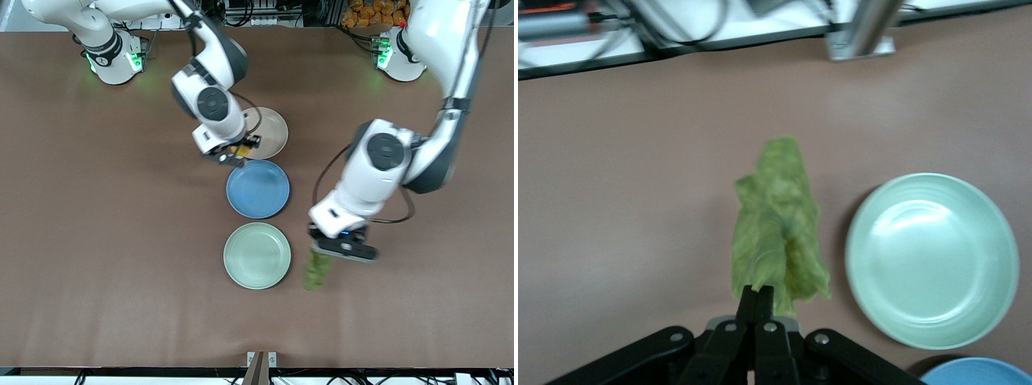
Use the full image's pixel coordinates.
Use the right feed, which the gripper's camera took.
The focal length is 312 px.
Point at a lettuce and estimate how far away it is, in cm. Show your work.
Pixel: (779, 229)
Endpoints: (733, 235), (818, 221)
Size in pixels = √((818 − 733)² + (235 − 221)²) = 86 px
True size ≈ 4.7 cm
Distance from the camera = focal length × true size / size in pixels = 312 × 4.7 / 86 = 17.1 cm
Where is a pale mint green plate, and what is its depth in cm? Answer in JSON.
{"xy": [931, 259], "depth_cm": 37.0}
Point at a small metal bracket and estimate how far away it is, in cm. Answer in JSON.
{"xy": [861, 33], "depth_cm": 35.9}
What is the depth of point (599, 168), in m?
0.371
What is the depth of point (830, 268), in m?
0.369
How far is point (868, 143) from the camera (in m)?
0.394
